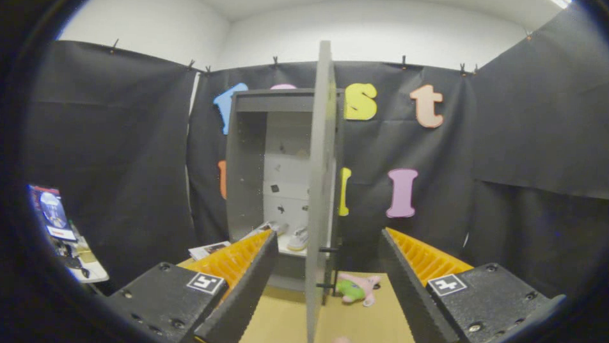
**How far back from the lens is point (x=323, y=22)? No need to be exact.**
127 centimeters

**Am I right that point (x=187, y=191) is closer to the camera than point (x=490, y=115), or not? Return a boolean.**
False

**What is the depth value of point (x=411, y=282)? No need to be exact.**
8 centimeters

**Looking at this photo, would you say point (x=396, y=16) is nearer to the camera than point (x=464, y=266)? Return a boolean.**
False

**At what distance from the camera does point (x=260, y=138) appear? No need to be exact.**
91 centimeters

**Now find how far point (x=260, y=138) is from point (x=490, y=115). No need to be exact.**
114 centimeters

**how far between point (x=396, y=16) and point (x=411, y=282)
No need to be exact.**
193 centimeters

